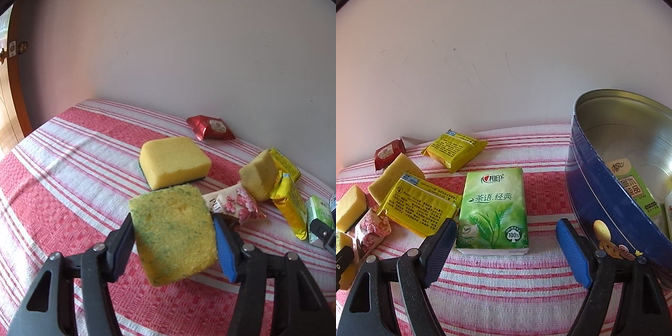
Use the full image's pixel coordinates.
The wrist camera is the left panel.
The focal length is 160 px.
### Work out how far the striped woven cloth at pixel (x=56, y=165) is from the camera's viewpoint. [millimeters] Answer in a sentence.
Along the camera's viewing axis, the striped woven cloth at pixel (x=56, y=165) is 172 millimeters out.

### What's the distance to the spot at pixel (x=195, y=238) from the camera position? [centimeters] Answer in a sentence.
In this image, the depth of the spot at pixel (x=195, y=238) is roughly 9.5 centimeters.

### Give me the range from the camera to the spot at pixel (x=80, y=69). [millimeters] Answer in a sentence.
The spot at pixel (x=80, y=69) has a depth from the camera of 316 millimeters.

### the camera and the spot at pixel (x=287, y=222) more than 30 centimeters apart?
no

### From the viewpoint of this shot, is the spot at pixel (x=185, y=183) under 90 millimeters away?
no

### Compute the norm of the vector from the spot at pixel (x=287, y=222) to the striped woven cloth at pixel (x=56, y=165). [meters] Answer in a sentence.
The segment joining the spot at pixel (x=287, y=222) and the striped woven cloth at pixel (x=56, y=165) has a length of 0.311 meters.

